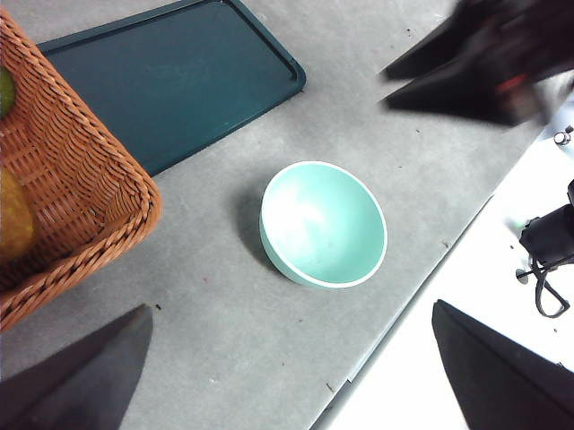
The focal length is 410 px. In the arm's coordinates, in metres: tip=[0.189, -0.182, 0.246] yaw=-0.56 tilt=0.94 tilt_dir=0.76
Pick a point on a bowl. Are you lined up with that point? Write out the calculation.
Bowl: at (323, 225)
Where the gripper would land if lowered straight down: (200, 402)
Gap right in the image ≈ 0.106 m
Gap up in the image ≈ 0.169 m
Image right, in the arm's axes = (cos(yaw), sin(yaw)) = (cos(-0.56), sin(-0.56)) = (0.847, -0.531)
Image up, in the arm's axes = (-sin(yaw), cos(yaw)) = (0.531, 0.847)
Move = gap right × image right + gap up × image up = 0.106 × (0.847, -0.531) + 0.169 × (0.531, 0.847) = (0.180, 0.087) m
New position = tip + move = (0.189, -0.182) + (0.180, 0.087) = (0.369, -0.095) m
Distance to move = √(0.180² + 0.087²) = 0.200 m
Lined up (within 0.02 m)? 0.200 ≥ 0.02, so no
